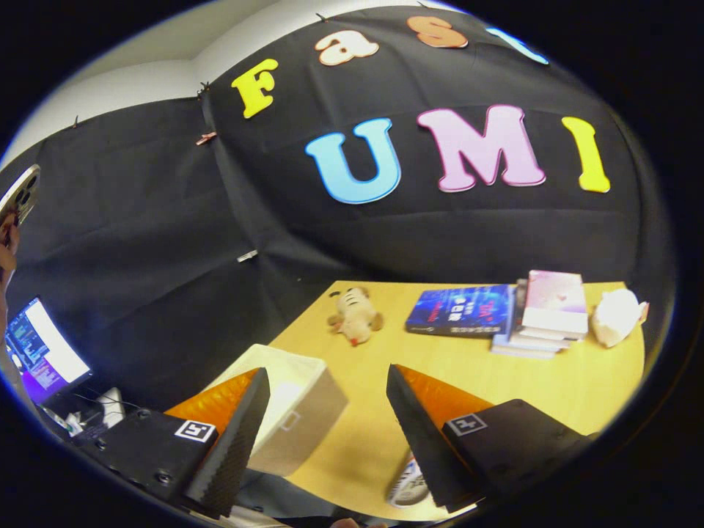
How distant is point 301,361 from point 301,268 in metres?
0.822

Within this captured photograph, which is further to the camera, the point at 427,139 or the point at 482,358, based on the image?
the point at 427,139

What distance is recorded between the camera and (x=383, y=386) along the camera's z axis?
0.465 metres

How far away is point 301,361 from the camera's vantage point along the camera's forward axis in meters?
0.399

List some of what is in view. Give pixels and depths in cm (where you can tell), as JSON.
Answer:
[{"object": "blue book", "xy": [461, 309], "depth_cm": 56.8}, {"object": "plush toy", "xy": [355, 315], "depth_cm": 66.7}, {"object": "bench", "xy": [587, 381]}, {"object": "white storage box", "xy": [300, 411], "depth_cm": 29.3}]

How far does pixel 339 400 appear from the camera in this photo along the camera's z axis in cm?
39.7

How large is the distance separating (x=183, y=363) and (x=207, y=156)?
119.3cm

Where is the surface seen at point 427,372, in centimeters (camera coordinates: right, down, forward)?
(17.4, 27.2, 46.9)

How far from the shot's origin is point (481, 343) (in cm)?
49.4

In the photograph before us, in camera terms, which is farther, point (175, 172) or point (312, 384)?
point (175, 172)

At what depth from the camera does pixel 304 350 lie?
646 millimetres

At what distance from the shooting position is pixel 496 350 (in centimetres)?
44.4

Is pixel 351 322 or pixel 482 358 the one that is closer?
pixel 482 358

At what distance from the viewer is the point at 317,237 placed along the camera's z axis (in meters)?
1.059

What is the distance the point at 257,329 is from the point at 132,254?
739mm

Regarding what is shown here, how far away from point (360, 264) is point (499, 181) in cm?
66.8

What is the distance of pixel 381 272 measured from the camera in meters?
0.992

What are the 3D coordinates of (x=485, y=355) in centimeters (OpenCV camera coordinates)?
(31.2, 23.3, 45.4)
